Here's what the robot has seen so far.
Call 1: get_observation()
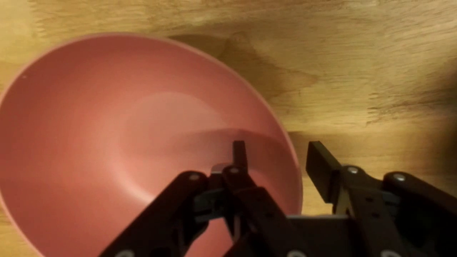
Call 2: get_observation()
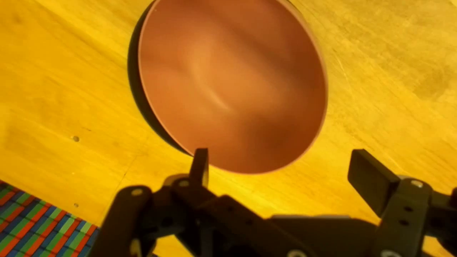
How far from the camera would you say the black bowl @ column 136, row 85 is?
I'd estimate 25.9 cm.

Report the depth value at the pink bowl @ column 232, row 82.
29.7 cm or so.

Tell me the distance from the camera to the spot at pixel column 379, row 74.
28.1 cm.

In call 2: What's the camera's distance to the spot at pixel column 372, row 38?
Looks like 26.4 cm.

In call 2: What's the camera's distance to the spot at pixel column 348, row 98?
Looks like 29.7 cm.

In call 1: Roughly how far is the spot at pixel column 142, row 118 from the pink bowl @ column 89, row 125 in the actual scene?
I'd say 3.8 cm.

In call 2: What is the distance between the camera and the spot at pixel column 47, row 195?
Looks like 42.3 cm.

